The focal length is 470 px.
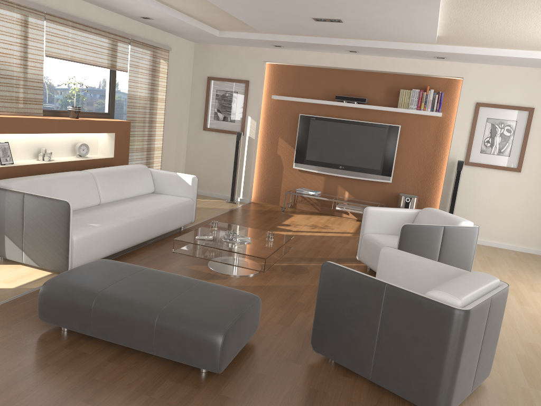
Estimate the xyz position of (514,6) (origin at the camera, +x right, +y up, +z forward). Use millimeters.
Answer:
(1979, 1597, 3802)

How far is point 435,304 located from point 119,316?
1785mm

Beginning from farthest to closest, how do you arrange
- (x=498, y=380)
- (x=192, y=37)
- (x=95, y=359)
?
(x=192, y=37) > (x=498, y=380) > (x=95, y=359)

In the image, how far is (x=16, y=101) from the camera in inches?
181

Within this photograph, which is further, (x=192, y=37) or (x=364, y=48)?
(x=192, y=37)

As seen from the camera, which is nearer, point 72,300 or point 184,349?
point 184,349

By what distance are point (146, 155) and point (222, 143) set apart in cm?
143

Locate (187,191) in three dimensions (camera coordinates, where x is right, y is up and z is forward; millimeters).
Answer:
(-1025, 141, 5811)

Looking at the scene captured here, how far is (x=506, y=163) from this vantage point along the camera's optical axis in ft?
21.5

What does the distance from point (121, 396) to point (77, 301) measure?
2.32ft

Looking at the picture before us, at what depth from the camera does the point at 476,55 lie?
5833 mm

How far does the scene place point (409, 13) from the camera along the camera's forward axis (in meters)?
4.11

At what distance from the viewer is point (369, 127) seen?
7.23 metres

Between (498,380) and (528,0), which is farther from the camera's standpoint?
(528,0)

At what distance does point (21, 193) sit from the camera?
3850 millimetres

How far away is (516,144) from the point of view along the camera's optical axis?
21.3 ft

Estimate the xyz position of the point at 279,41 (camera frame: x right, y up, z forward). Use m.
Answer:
(0.12, 2.26, 6.57)

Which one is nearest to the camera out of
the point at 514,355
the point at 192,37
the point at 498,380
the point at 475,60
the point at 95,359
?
the point at 95,359

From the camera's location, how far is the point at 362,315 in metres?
2.76

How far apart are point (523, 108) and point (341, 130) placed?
2540mm

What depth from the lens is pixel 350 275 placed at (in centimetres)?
281

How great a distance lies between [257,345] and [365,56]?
5.15 meters

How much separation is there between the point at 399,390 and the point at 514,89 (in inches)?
208
